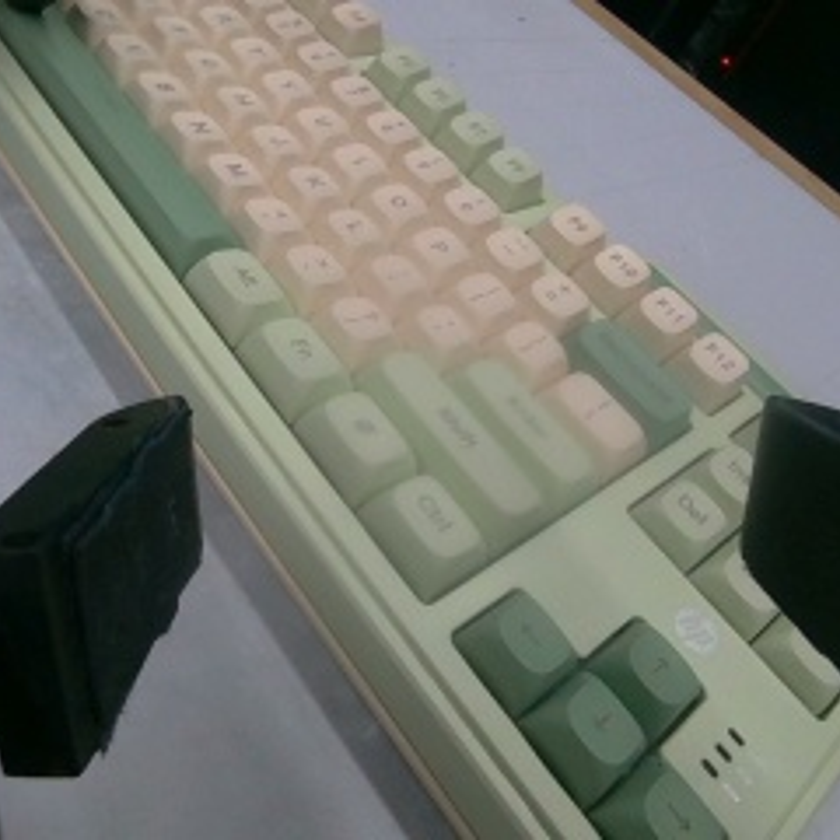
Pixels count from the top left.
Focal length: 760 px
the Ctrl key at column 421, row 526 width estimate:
1.7cm.
